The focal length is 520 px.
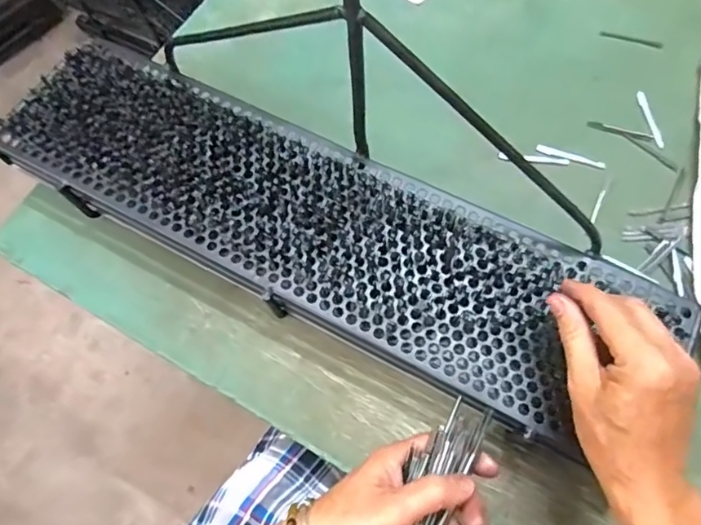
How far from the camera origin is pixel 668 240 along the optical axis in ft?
1.54

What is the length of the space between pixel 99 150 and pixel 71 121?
0.04m

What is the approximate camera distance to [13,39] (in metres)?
1.46

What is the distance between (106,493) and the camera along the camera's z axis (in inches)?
41.94

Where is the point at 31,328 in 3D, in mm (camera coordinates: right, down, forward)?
(-671, 137, 1129)

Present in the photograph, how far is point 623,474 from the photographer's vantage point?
27.9cm

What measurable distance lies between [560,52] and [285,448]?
1.739 feet

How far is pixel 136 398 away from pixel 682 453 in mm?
1020

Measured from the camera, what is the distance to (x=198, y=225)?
1.422ft

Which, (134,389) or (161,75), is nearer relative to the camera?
(161,75)

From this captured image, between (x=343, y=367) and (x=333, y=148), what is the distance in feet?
0.63

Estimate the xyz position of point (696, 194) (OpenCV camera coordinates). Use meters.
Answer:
(0.336, -0.066, 0.485)

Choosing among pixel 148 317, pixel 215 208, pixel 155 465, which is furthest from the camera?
pixel 155 465

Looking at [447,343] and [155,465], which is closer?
[447,343]

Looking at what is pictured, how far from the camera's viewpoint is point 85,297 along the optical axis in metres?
0.50

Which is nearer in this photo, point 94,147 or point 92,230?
point 94,147

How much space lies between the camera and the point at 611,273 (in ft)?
1.31

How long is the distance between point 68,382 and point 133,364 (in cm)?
13.8

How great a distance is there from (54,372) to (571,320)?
1100mm

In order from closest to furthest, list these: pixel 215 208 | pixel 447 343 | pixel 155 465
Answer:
pixel 447 343
pixel 215 208
pixel 155 465

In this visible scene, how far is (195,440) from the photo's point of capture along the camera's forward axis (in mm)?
1083

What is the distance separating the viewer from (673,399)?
0.882ft

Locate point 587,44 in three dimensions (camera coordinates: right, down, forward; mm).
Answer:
(277, -255, 586)
